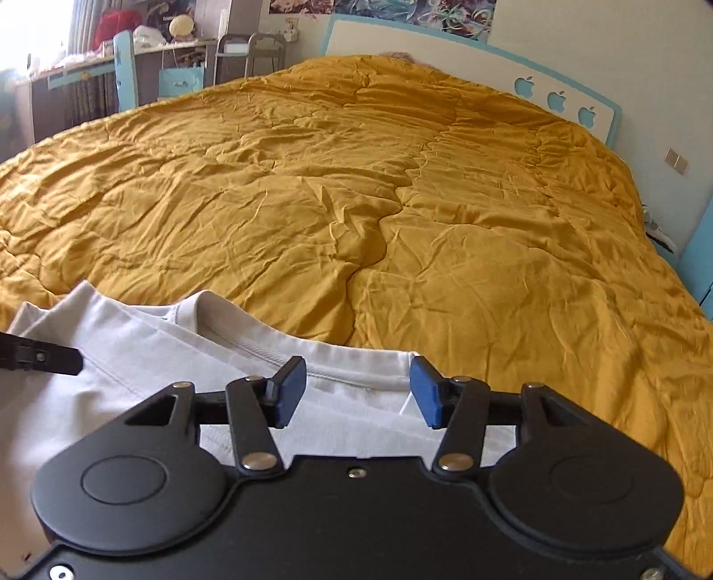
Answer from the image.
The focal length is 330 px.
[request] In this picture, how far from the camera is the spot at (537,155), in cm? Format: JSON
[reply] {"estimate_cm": 99.2}
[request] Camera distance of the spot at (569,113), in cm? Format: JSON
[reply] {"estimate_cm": 116.4}
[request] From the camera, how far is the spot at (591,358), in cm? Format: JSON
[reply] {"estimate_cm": 26.8}
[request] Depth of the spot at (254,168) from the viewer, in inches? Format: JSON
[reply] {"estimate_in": 17.7}
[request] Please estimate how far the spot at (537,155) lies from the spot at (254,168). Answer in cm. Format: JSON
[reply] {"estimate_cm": 100.2}
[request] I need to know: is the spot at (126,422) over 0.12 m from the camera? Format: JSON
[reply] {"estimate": false}
